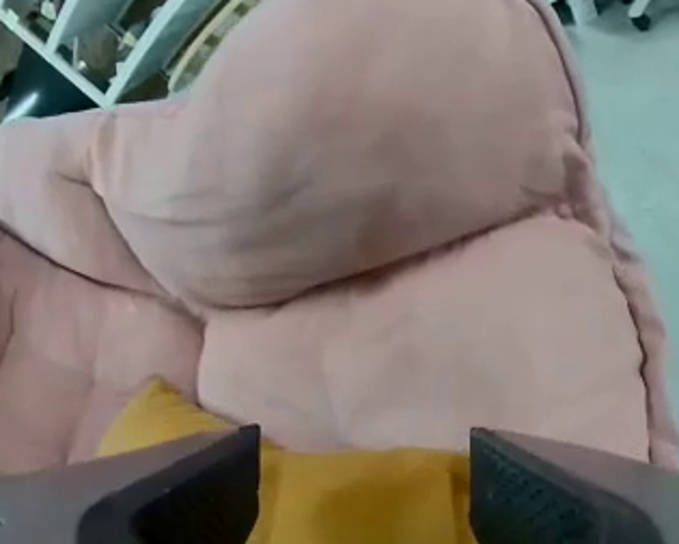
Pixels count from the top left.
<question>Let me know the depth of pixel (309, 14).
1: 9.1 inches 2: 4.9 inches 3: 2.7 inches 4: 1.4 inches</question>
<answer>2: 4.9 inches</answer>
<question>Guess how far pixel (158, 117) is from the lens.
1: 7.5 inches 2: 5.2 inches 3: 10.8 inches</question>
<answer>3: 10.8 inches</answer>
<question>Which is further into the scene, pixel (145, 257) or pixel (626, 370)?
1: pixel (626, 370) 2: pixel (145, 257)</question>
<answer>2: pixel (145, 257)</answer>
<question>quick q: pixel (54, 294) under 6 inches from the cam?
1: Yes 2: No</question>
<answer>2: No</answer>
